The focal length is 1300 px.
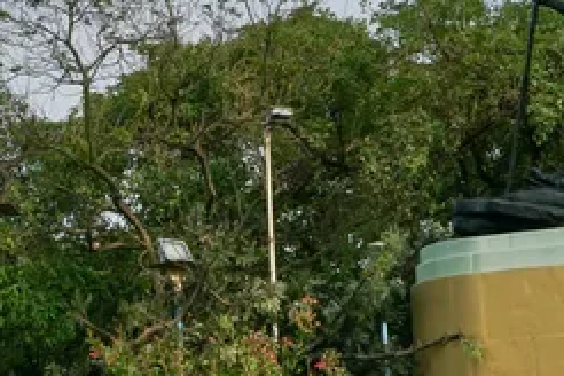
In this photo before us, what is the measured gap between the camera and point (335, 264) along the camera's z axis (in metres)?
21.2

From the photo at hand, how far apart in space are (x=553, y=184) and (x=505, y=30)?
36.1 feet

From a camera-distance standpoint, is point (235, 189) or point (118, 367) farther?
point (235, 189)

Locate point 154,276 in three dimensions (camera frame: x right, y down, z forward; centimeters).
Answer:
(-190, 132, 1935)

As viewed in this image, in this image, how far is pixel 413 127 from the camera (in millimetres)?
20966

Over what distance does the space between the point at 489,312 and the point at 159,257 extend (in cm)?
472

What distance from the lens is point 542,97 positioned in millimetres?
20948

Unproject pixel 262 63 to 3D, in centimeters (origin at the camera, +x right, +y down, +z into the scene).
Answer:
(-33, -206, 2146)

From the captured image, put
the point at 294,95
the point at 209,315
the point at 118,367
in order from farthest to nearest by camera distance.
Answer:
1. the point at 294,95
2. the point at 209,315
3. the point at 118,367

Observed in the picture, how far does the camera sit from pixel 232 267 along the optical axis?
66.7ft

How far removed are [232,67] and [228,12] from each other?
0.92 m

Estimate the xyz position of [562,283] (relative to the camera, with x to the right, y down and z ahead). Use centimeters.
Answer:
(223, 76, 1052)

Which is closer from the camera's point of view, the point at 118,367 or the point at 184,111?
the point at 118,367

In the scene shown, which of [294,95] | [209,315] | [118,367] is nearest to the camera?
[118,367]

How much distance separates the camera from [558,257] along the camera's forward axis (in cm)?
1059

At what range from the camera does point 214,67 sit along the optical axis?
2112 centimetres

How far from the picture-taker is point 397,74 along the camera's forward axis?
2252cm

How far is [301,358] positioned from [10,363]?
52.9ft

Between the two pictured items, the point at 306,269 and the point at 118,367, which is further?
the point at 306,269

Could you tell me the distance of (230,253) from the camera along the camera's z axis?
19.8 m

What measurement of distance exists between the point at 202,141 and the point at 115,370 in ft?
49.1

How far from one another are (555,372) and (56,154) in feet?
39.3

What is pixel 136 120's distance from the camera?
70.0ft
